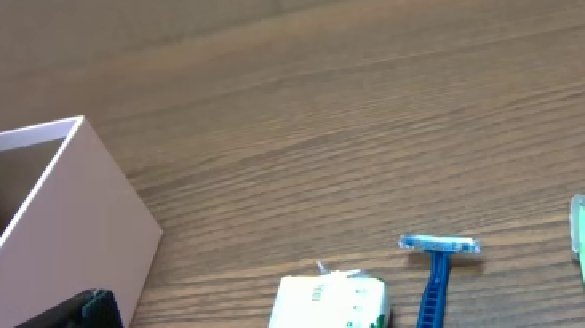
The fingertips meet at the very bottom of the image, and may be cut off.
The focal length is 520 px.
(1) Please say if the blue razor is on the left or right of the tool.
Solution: Right
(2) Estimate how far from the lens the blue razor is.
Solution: Approx. 28.5 centimetres
